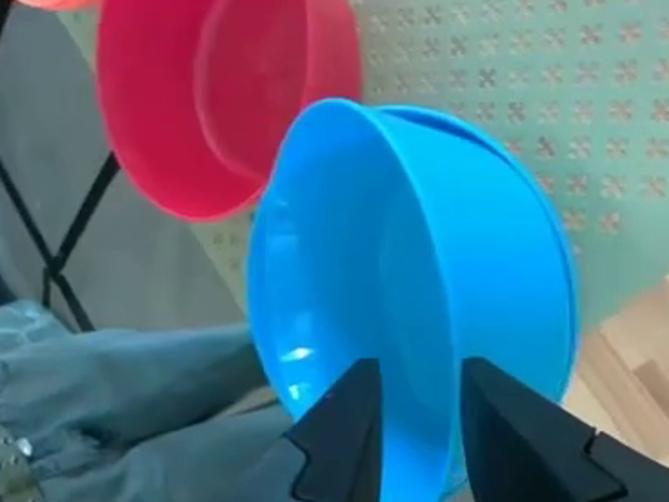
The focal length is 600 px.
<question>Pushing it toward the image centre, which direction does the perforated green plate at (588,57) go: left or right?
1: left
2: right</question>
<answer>1</answer>
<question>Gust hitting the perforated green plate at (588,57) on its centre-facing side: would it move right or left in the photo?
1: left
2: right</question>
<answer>2</answer>
